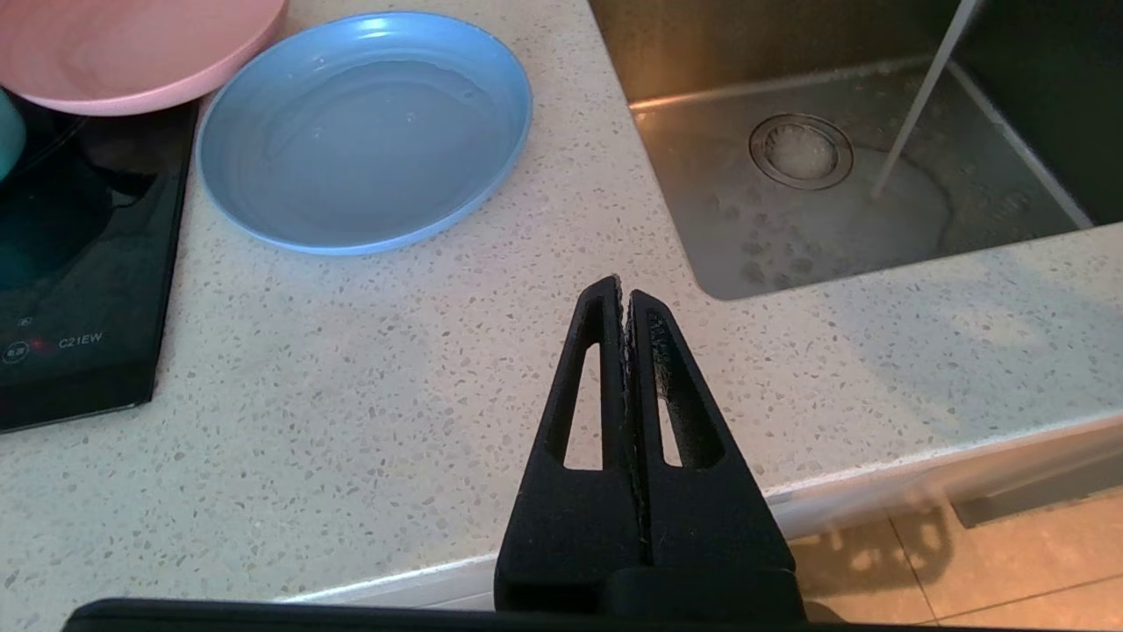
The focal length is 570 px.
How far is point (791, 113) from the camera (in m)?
0.69
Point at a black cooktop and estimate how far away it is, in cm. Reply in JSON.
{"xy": [91, 190], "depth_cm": 37.1}
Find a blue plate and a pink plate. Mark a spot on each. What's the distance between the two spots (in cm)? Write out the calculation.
Blue plate: pixel (364, 130), depth: about 38.1 cm
Pink plate: pixel (103, 58), depth: about 41.4 cm
Offset in the image plane: about 21.3 cm
Depth offset = 41.4 - 38.1 = 3.3 cm
Distance = sqrt(offset in the image plane^2 + depth offset^2) = sqrt(21.3^2 + 3.3^2) = 21.6 cm
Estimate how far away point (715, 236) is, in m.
0.61
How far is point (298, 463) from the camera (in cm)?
28.3
